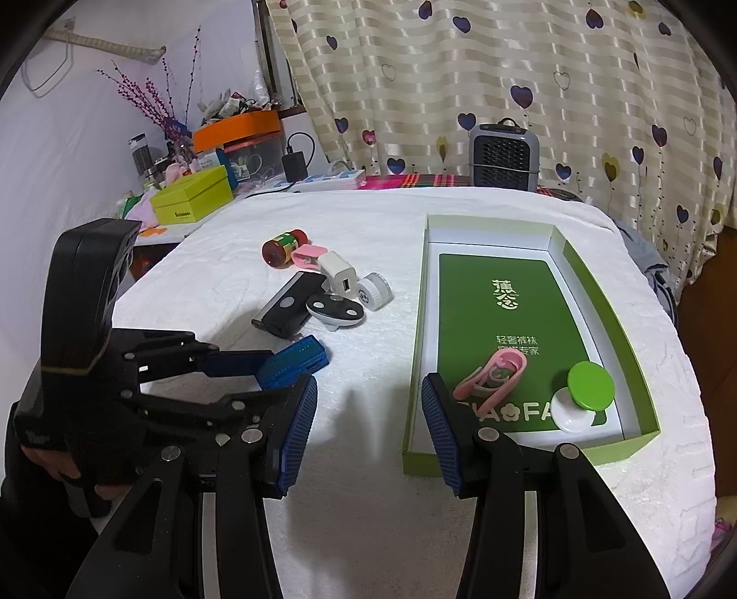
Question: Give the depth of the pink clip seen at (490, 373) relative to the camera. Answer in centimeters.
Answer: 15.2 centimeters.

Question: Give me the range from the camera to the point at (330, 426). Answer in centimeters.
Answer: 16.0 centimeters.

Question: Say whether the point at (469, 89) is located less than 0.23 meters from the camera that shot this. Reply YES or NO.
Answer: NO.

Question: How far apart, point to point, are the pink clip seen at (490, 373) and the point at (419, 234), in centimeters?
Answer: 21.2 centimeters.

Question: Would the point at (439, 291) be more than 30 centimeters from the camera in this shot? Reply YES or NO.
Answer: NO.

